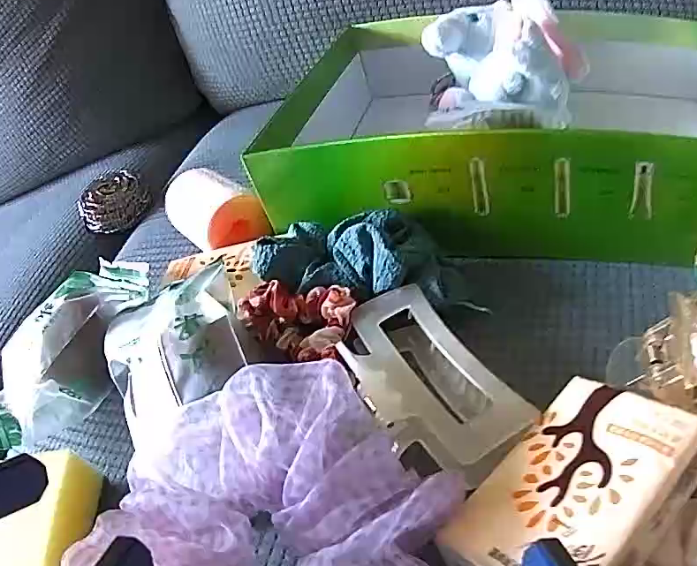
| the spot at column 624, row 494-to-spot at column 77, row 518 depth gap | 6.5 cm |
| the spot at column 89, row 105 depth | 47.8 cm |
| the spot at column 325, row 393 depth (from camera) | 15.5 cm |
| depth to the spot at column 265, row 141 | 27.2 cm |
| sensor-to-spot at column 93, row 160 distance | 52.1 cm |
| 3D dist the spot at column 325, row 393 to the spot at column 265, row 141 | 16.2 cm |
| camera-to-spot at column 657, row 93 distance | 34.4 cm |
